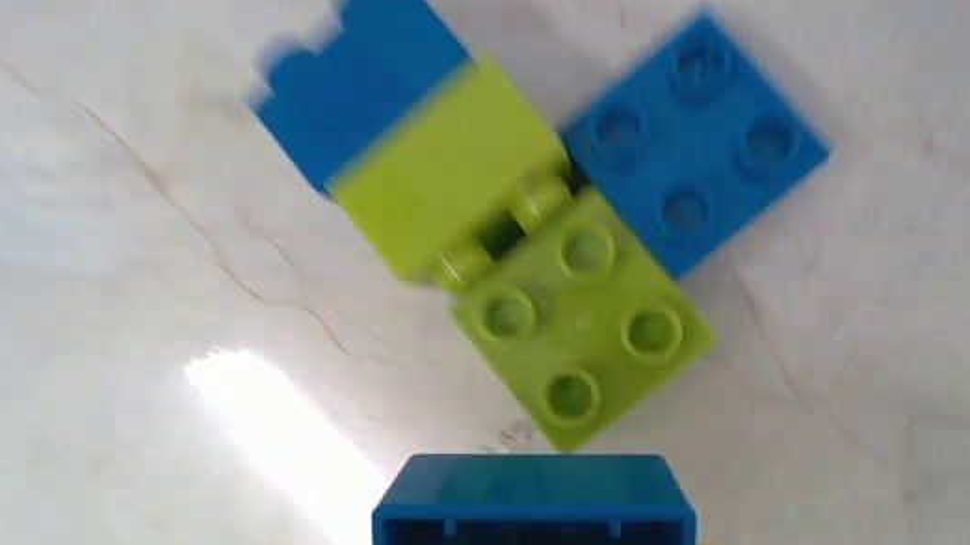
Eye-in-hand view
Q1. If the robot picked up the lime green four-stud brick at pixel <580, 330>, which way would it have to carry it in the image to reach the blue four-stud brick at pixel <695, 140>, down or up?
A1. Up

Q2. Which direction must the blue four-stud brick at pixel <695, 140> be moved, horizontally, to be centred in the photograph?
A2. Left

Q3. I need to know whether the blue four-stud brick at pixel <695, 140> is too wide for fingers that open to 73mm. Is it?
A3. No

